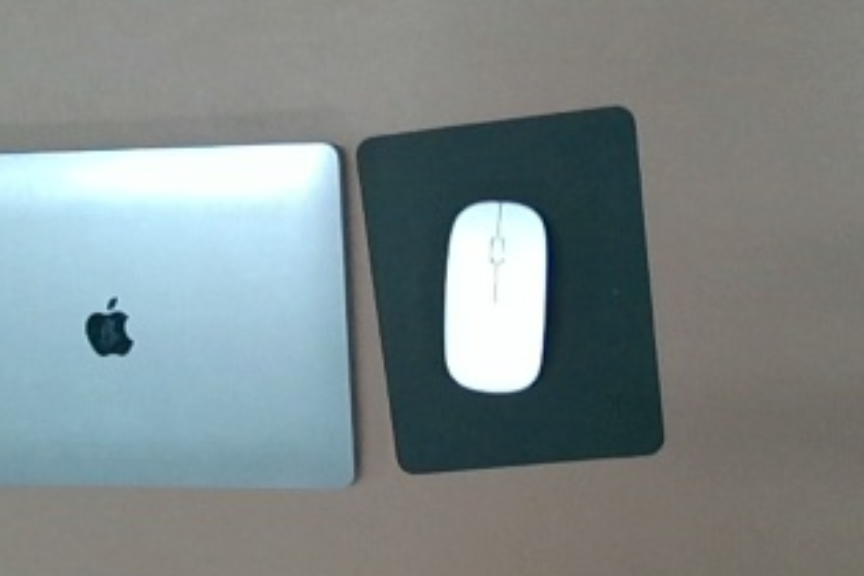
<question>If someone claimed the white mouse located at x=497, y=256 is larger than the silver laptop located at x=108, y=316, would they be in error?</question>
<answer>yes</answer>
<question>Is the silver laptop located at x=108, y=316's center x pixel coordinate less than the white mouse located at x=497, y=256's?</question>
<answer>yes</answer>
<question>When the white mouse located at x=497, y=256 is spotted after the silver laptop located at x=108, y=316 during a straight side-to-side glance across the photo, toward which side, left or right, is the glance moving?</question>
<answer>right</answer>
